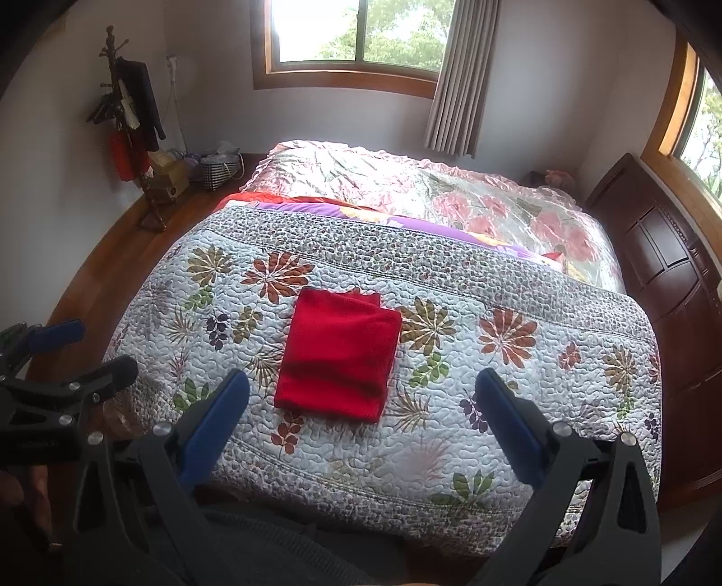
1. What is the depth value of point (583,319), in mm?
590 mm
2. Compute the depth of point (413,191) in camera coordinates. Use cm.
129.4 cm
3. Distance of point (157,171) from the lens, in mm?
1702 mm
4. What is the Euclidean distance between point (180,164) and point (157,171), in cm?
27.9 cm
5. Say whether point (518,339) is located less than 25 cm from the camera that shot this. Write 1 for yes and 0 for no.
0
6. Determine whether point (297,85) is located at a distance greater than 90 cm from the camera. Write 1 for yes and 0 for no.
1
